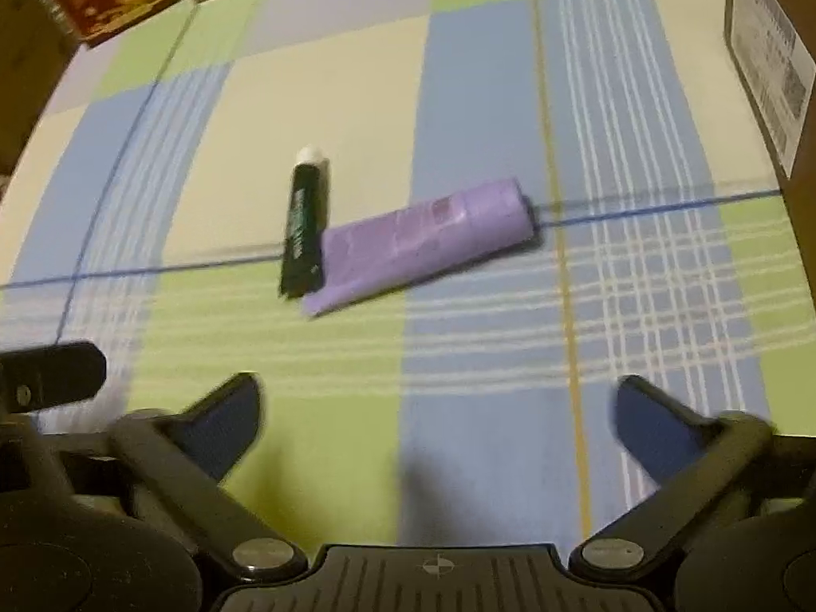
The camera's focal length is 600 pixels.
| the purple tube near (405, 246) long side | 9.4 cm. |
| depth to the purple tube near (405, 246) | 25.2 cm. |
| width of the purple tube near (405, 246) in scene | 3.1 cm. |
